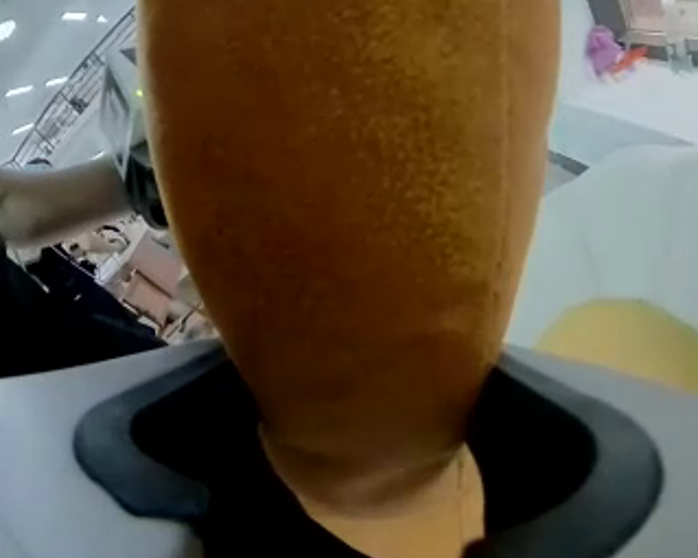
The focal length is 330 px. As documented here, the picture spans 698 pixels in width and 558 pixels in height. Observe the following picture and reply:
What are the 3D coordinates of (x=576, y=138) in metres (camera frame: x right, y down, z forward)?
(0.799, -0.444, 0.926)

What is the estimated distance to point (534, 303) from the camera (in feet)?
2.45

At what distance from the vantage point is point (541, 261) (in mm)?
736

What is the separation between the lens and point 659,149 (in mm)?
491

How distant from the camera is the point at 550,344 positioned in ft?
2.32

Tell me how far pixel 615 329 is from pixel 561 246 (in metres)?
0.23

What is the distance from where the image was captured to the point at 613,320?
63.1cm

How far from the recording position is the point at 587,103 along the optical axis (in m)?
0.74

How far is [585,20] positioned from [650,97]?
0.34 meters

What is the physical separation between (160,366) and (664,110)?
40.82 inches

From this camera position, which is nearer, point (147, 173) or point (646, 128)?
point (147, 173)

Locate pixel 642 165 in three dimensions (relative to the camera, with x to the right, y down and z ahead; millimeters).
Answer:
(617, -198, 519)

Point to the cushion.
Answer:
[349,64]

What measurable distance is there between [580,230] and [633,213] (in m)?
0.13

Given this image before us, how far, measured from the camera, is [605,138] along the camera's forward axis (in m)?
0.77

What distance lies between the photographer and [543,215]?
2.428 feet
